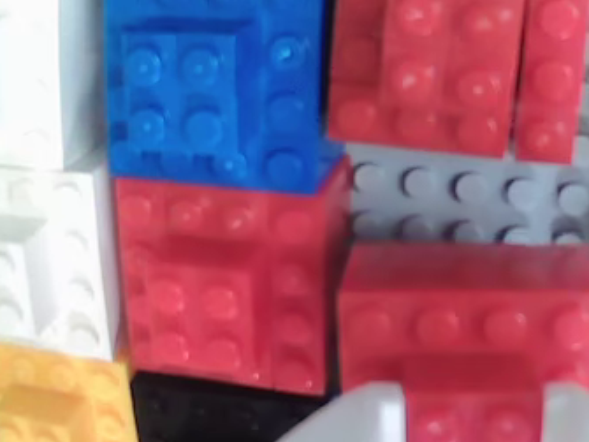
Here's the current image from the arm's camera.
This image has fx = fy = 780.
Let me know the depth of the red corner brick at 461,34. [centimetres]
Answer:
10
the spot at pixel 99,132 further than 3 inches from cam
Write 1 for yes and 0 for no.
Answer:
1
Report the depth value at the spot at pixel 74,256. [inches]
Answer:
5
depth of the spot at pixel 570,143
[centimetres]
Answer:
11
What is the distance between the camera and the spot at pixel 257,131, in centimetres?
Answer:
12
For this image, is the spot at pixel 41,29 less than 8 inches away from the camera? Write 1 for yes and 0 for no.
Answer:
1
